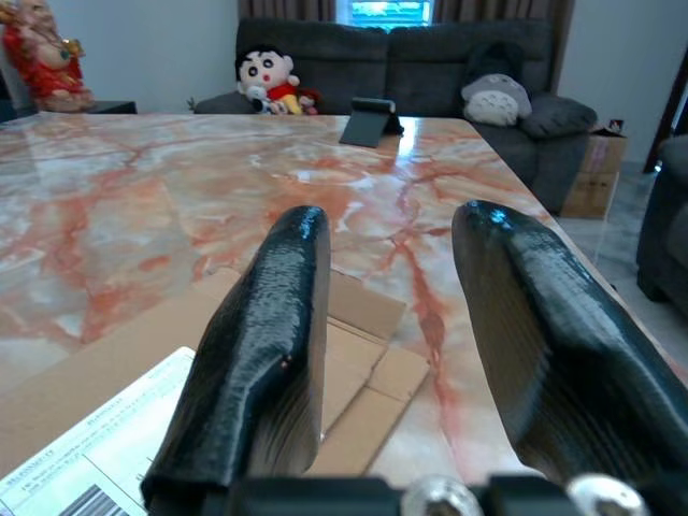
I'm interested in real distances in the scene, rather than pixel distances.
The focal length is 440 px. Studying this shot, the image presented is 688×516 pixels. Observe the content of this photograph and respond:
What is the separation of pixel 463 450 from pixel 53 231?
0.400 m

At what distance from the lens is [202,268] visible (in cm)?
34.5

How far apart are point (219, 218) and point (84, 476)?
0.273m

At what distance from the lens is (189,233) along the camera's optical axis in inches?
15.72

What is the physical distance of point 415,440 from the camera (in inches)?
8.08

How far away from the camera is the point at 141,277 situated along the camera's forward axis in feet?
1.093

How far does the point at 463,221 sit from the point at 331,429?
0.153m

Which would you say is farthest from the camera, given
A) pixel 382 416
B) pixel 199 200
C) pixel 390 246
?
pixel 199 200

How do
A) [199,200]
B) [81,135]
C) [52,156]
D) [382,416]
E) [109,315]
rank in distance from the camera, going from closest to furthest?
[382,416] < [109,315] < [199,200] < [52,156] < [81,135]

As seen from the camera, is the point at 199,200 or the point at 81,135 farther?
the point at 81,135

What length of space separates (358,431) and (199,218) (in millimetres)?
290

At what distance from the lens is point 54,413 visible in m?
0.219

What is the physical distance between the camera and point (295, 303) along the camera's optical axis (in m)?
0.061

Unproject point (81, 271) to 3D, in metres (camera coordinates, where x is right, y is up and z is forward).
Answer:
(-0.207, -0.017, 0.342)

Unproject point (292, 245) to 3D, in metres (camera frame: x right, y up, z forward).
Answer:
(-0.008, 0.001, 0.072)

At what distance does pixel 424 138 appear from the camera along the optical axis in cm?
72.2

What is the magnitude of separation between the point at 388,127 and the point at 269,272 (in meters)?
0.685

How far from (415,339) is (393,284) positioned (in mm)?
63

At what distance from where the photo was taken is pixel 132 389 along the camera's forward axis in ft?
0.761

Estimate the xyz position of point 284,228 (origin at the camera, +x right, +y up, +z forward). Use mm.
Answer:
(-11, 4, 79)

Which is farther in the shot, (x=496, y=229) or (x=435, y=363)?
(x=435, y=363)

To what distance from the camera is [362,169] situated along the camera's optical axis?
0.569 metres
